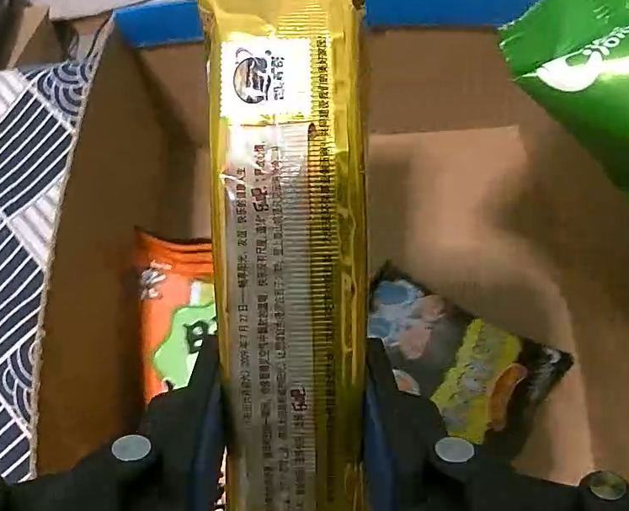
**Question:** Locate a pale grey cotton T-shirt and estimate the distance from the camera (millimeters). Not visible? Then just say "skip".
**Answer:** skip

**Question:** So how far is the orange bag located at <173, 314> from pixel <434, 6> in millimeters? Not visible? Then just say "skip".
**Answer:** roughly 180 millimetres

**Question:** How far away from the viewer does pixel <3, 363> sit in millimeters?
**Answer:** 259 millimetres from the camera.

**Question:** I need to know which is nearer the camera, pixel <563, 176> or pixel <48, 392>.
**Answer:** Pixel <48, 392> sits closer.

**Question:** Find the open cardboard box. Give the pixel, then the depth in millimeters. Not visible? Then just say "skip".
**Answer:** <460, 188>, 289 millimetres

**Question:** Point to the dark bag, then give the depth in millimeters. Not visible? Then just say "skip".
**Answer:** <469, 366>, 219 millimetres

